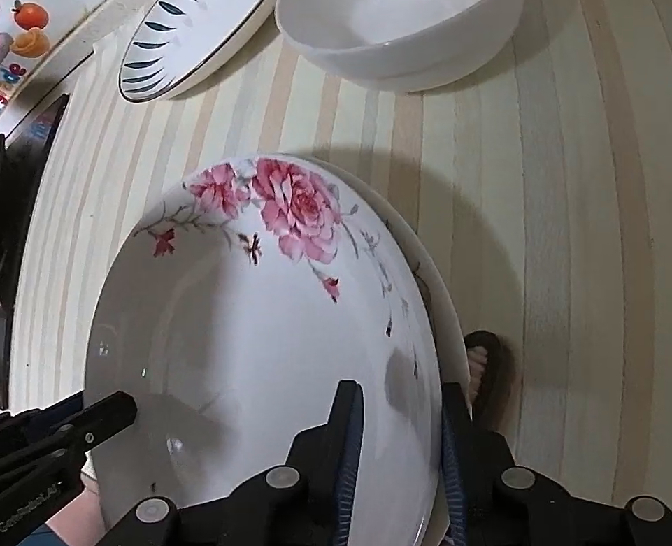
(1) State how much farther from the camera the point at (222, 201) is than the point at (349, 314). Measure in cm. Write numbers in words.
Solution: Three centimetres.
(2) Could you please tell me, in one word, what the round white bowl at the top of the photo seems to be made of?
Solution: Ceramic
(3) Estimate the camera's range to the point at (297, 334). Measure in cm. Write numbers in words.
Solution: Sixteen centimetres.
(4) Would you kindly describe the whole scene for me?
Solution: A white plate with pink flowers is in front of a black gripper, with another dish partly visible beneath or behind it. A white bowl and a white dish with dark leaf-like marks sit near the top on a striped surface. Part of a colourful picture with fruit shows in the top left corner.
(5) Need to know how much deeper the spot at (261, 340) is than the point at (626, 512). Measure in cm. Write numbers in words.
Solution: Twelve centimetres.
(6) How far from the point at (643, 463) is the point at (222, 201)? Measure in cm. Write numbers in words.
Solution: Twenty centimetres.
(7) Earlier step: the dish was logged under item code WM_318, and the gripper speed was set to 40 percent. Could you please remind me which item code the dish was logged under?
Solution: Item code WM_318
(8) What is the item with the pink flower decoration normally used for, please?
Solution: Serving or holding food
